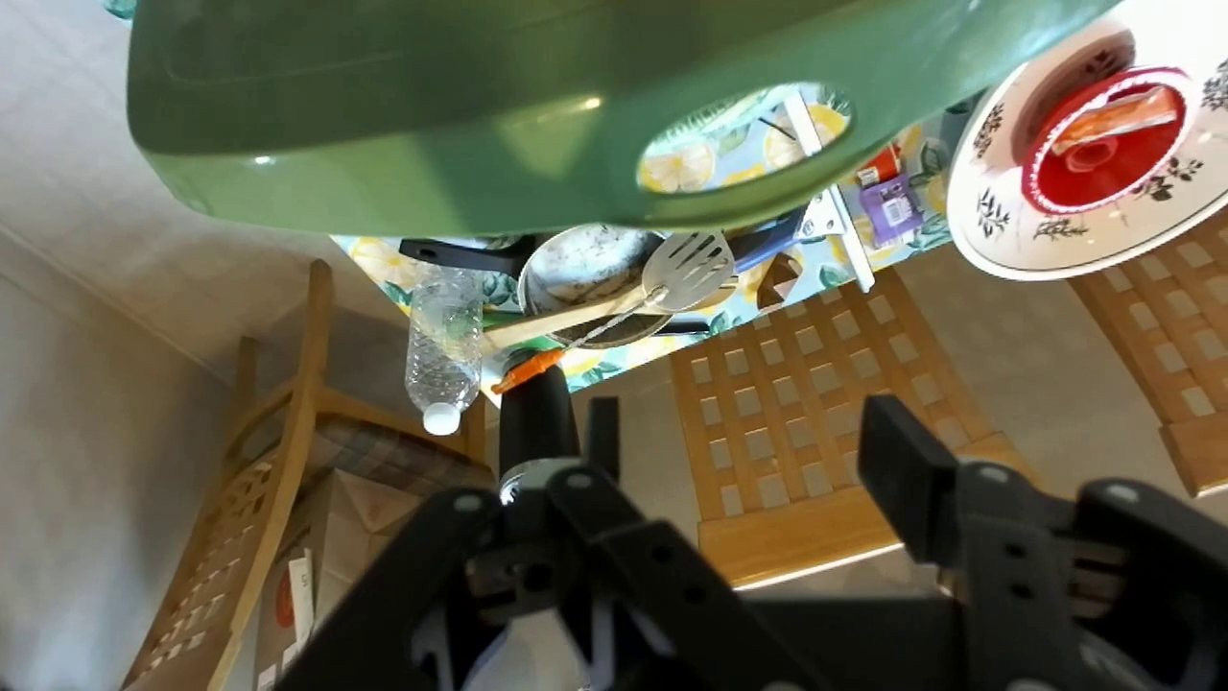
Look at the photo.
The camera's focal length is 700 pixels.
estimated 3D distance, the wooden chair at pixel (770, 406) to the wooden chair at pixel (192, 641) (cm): 94.4
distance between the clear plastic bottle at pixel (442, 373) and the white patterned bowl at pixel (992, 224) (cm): 56.5
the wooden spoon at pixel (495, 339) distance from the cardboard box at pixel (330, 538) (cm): 85.5
